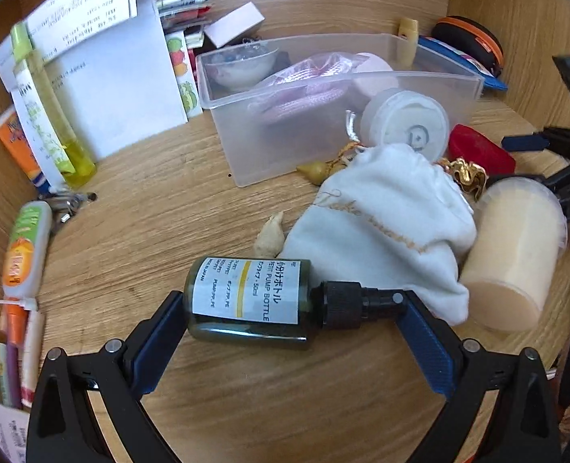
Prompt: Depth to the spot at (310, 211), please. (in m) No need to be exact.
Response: About 0.13 metres from the camera.

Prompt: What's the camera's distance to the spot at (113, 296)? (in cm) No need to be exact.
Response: I'd say 14 centimetres.

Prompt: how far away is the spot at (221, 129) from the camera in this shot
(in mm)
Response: The camera is 136 millimetres from the spot at (221, 129).

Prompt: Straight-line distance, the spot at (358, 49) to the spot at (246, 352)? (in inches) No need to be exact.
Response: They're about 14 inches apart.

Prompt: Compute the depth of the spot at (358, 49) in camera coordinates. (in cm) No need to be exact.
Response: 25 centimetres from the camera.

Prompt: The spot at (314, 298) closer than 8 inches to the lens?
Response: Yes

